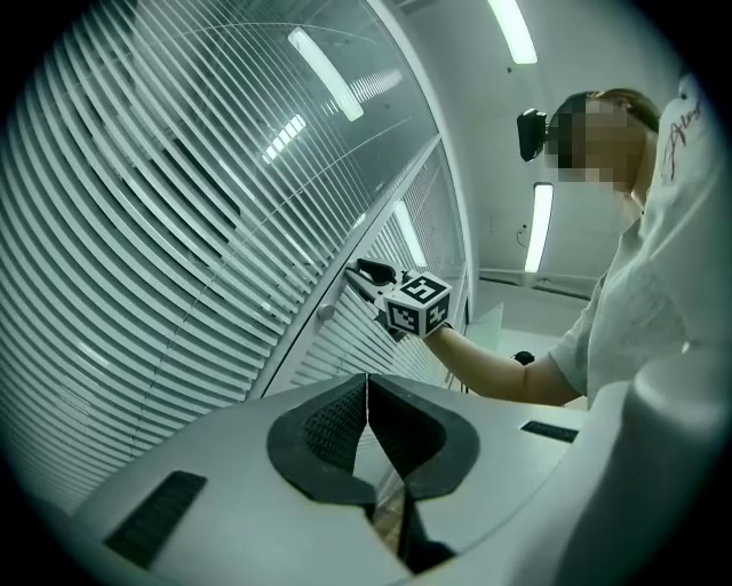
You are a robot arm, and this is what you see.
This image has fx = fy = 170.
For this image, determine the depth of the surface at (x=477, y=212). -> 226.5 cm
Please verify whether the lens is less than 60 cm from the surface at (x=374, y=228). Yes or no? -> yes
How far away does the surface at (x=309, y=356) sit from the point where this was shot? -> 34.9 cm
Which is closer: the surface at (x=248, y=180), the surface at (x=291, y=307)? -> the surface at (x=248, y=180)
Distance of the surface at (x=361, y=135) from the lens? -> 38.4 cm
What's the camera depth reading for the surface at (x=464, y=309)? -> 218.8 cm
